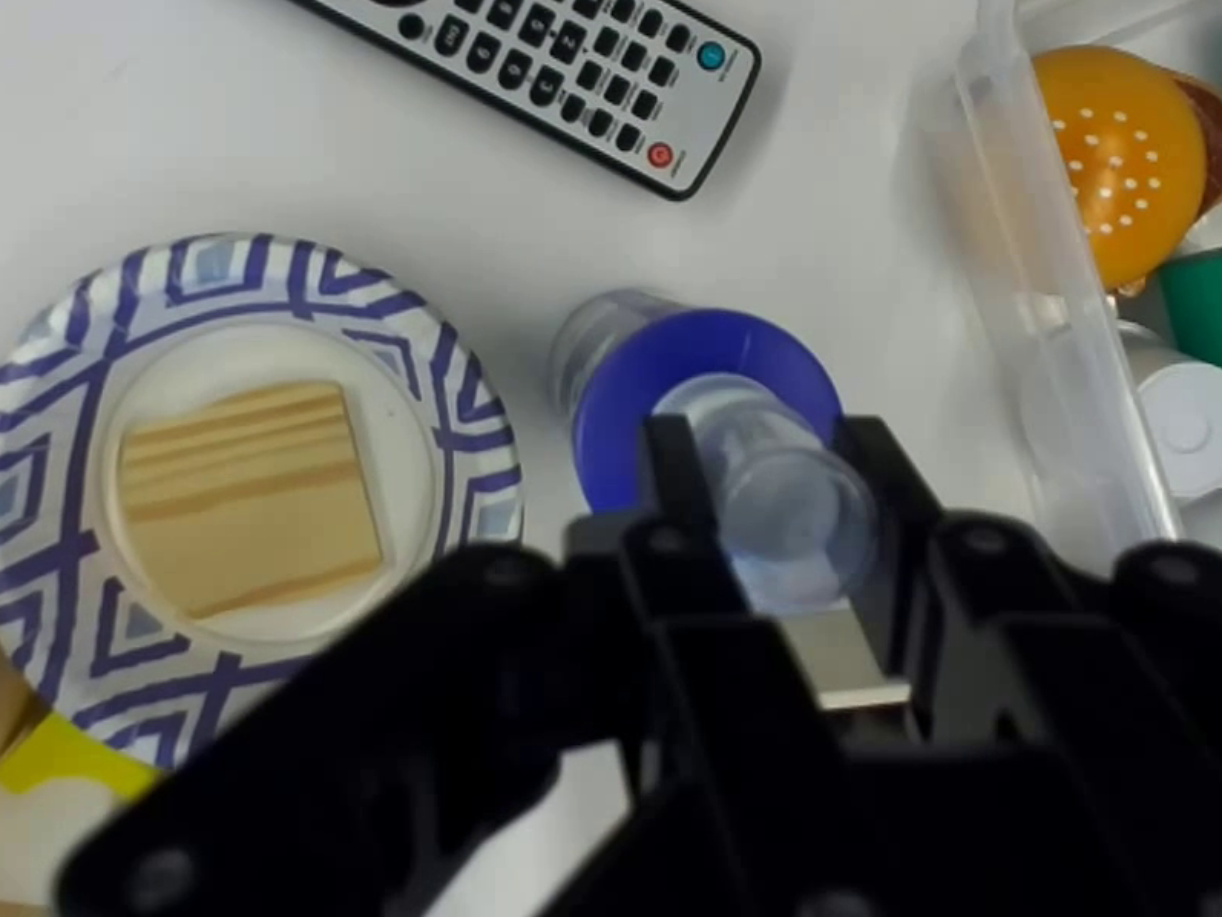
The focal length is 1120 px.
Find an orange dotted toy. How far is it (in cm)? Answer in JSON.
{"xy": [1120, 106], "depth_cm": 31.6}
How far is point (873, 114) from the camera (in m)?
0.348
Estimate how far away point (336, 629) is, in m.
0.339
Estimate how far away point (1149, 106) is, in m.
0.318
